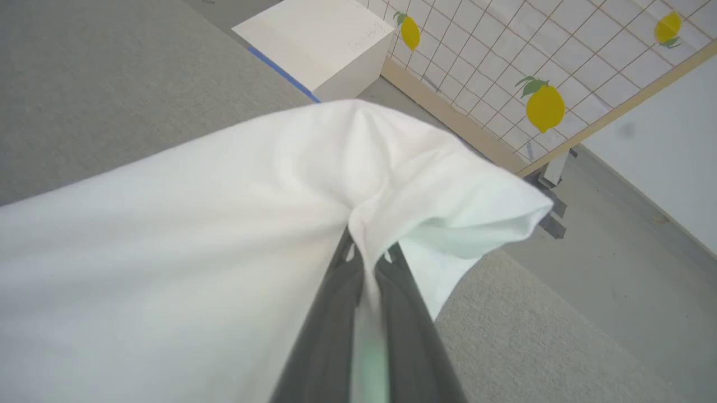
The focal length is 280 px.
### Estimate the camera's range to the white box near (319, 44). (Unit: cm) Tell me briefly.
About 58.4 centimetres from the camera.

### Check whether the spot at (415, 31) lies at a greater depth than the spot at (532, 349). Reply YES or NO.
YES

### Is the spot at (649, 69) or the spot at (96, 115) the nearer one? Tell me briefly.
That's the spot at (96, 115).

### Along the viewing direction, how far away is the spot at (76, 22)? (Unit: cm) Tell me briefly.
Maybe 23.1 centimetres.

### So how far away from us is the spot at (524, 119) in this picture? (Unit: cm) Tell me briefly.
About 60.5 centimetres from the camera.

### So how far away from us is the spot at (229, 56) in this picture? (Unit: cm) Tell me briefly.
Around 25.9 centimetres.

